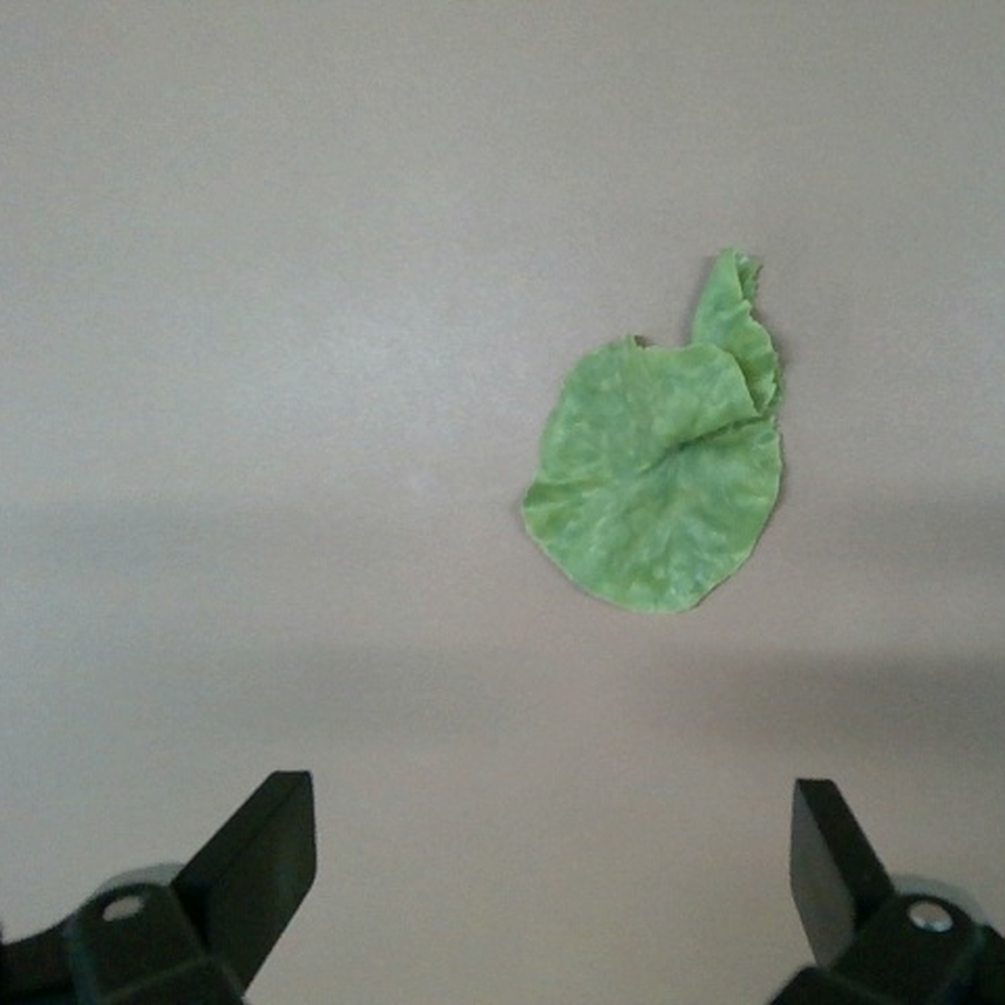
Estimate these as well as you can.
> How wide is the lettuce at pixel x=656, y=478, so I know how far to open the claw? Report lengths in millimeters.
About 100 millimeters.
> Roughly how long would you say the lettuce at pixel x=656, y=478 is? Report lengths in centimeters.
About 15.5 centimeters.
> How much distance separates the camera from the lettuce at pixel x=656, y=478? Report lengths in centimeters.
About 34.4 centimeters.
